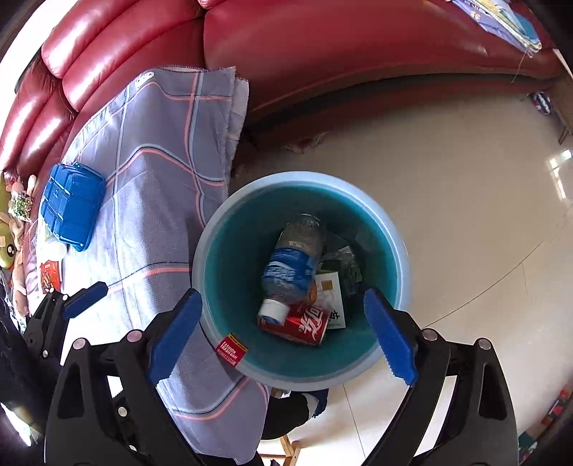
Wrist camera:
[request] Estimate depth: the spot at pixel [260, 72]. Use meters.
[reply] 0.32 meters
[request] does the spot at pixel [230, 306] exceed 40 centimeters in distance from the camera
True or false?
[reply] false
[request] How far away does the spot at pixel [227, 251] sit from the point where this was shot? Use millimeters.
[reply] 280 millimeters
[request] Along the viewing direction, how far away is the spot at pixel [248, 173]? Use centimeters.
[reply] 73 centimeters
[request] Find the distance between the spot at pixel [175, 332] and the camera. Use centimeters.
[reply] 8 centimeters
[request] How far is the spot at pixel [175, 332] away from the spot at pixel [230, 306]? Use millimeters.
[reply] 209 millimeters
